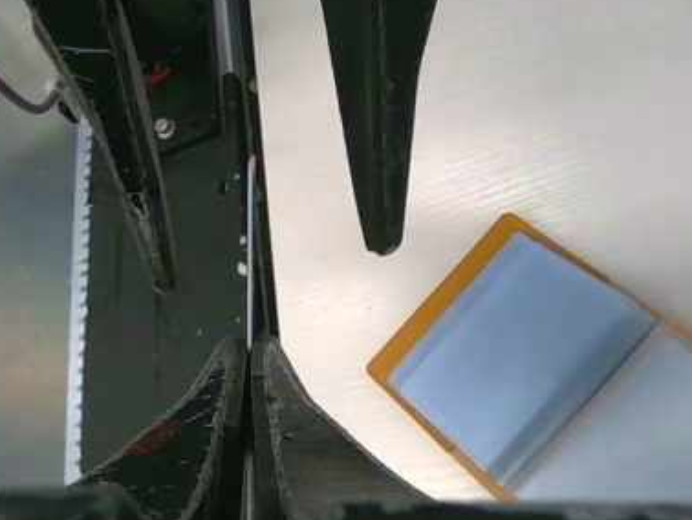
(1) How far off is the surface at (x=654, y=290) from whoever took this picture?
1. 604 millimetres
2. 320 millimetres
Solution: 2
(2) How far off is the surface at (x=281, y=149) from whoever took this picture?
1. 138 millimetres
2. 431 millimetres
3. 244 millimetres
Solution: 2
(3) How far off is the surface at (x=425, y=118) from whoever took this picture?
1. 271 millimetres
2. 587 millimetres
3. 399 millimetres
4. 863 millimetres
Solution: 3
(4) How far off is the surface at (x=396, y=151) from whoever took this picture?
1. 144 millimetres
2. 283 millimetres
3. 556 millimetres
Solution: 1
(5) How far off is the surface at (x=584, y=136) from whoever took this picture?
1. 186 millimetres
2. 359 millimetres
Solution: 2
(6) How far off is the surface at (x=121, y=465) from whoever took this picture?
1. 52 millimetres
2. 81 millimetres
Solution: 2
